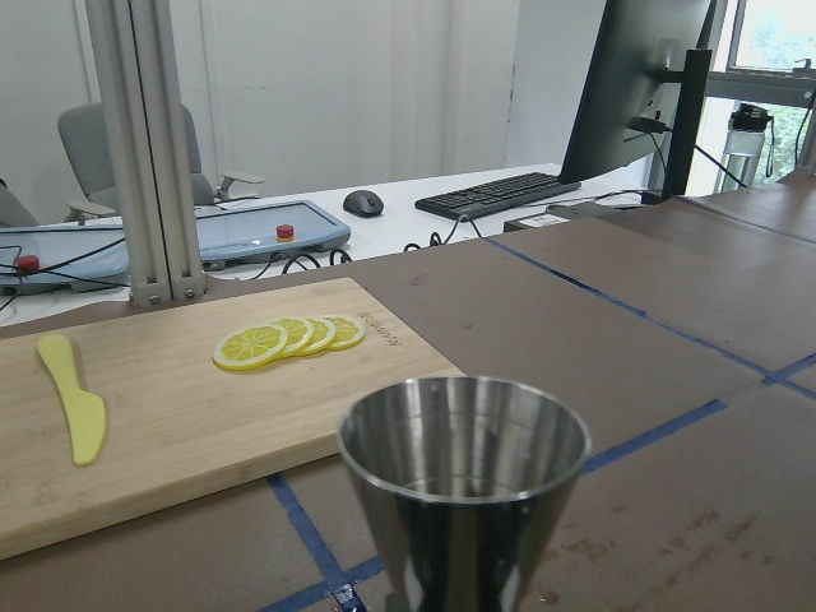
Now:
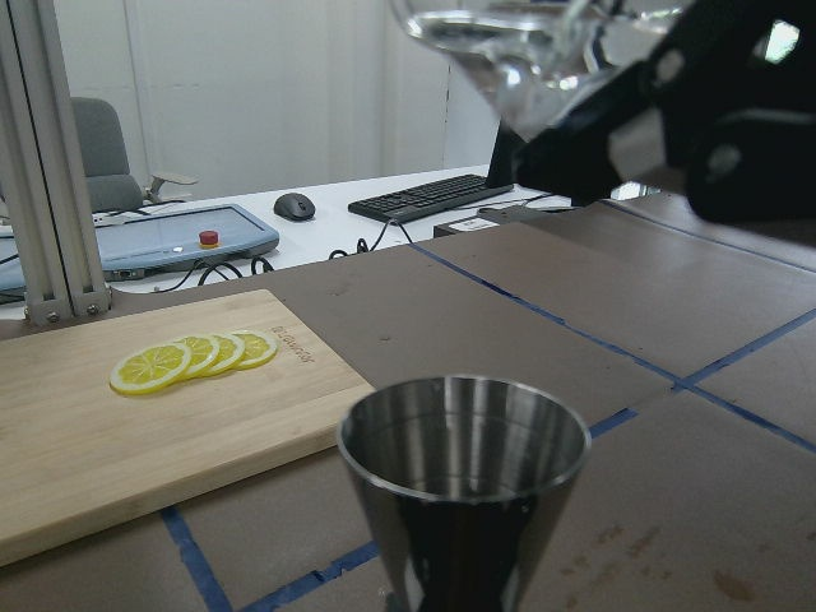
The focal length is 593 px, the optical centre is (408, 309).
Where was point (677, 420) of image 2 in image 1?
[770, 412]
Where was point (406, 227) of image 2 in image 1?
[476, 223]
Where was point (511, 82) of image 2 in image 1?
moved
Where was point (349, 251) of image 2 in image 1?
[423, 245]
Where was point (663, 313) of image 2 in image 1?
[749, 308]
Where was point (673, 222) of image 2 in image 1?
[754, 219]
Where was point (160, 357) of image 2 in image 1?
[258, 337]
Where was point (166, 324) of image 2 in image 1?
[259, 308]
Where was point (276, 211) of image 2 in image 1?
[345, 207]
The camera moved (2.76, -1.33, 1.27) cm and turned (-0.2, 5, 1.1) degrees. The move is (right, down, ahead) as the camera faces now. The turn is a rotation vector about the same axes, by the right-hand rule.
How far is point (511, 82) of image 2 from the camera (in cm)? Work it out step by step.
In image 1: it moved, so can't triangulate
Depth by eye ≈ 11.5 cm
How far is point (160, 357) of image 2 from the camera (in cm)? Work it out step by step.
In image 1: (258, 337)
Lens distortion: small
With the camera's turn undone = (258, 337) rotated by (0.2, -5, -1.1) degrees = (202, 339)
Parallax in x = 202 − 160 = 42 px
Pixels from centre = 202 − 408 = -206 px
Depth = (focal length × move right − pixels from centre × move ahead) / parallax = (593 × 2.76 − (-206) × 1.27) / 42 = (1636.68 − (-261.62)) / 42 = 1898.3 / 42 = 45.2 cm
